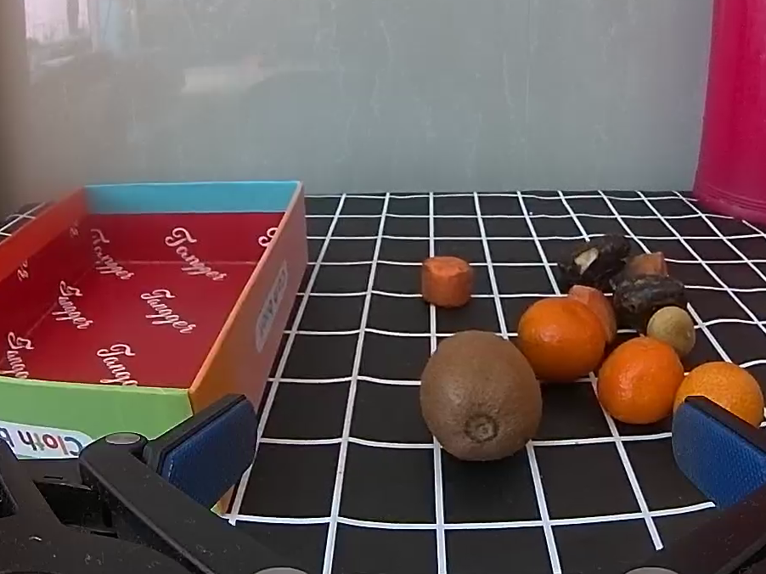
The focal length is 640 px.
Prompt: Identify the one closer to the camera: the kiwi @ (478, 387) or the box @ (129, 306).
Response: Going with the kiwi.

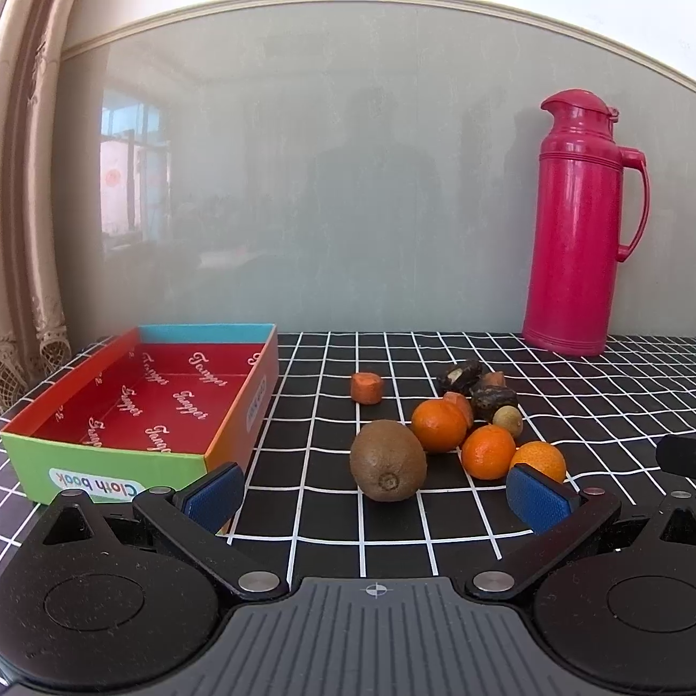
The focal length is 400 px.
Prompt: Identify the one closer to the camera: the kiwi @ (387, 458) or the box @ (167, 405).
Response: Going with the kiwi.

